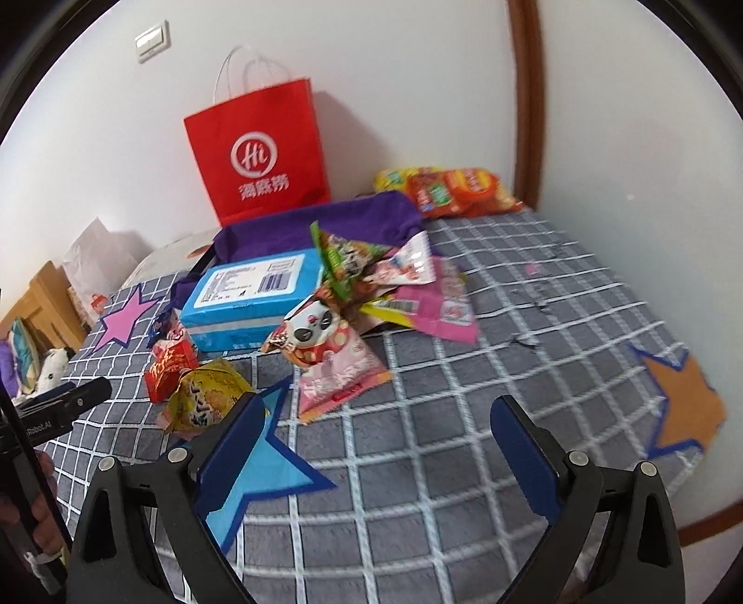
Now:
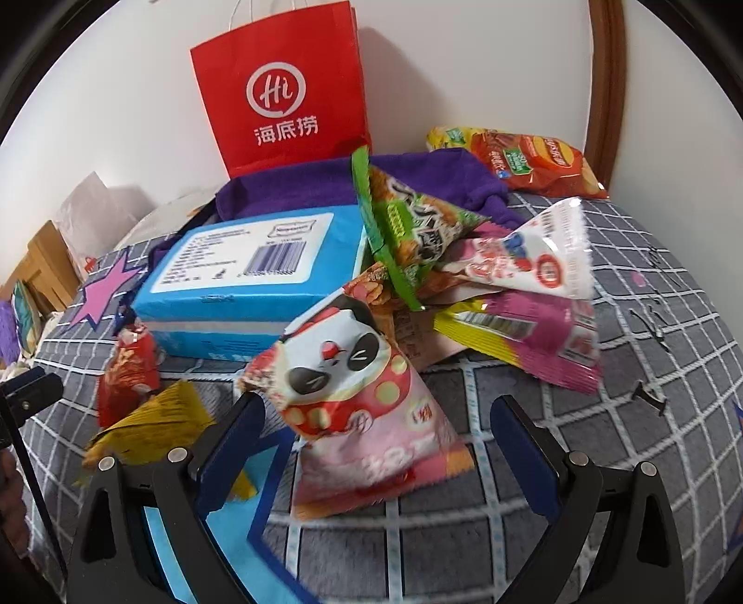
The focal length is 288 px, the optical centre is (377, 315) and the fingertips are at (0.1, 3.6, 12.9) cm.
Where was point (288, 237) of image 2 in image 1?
[280, 270]
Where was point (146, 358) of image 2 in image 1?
[186, 353]
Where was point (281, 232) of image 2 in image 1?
[275, 267]
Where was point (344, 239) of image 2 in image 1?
[311, 268]
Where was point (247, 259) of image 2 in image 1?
[258, 284]
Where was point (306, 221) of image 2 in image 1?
[289, 260]
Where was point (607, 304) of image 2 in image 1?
[492, 289]
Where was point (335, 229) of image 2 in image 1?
[306, 263]
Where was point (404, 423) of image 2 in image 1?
[350, 352]
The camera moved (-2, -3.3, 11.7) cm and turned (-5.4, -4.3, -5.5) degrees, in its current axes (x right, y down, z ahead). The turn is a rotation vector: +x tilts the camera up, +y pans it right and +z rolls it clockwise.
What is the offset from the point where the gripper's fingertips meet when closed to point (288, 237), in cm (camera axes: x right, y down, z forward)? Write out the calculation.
Same point in image 1: (280, 270)
Lens distortion: too large to triangulate
Depth by eye ≈ 15.0 cm
Right of the camera ≈ -4.9 cm
Down from the camera ≈ -4.4 cm
From the fingertips = (right, down, depth) − fingertips = (-4.9, -4.4, 15.0) − (0.1, 3.6, 12.9) = (-5.0, -8.0, 2.1) cm
Would the fingertips close on that exact spot? no
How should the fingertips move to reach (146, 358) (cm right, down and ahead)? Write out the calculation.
Same point in image 1: (186, 353)
Lens distortion: too large to triangulate
Depth by eye ≈ 15.2 cm
Right of the camera ≈ -16.3 cm
Down from the camera ≈ 3.0 cm
From the fingertips = (right, down, depth) − fingertips = (-16.3, 3.0, 15.2) − (0.1, 3.6, 12.9) = (-16.4, -0.6, 2.3) cm
Would the fingertips close on that exact spot? no
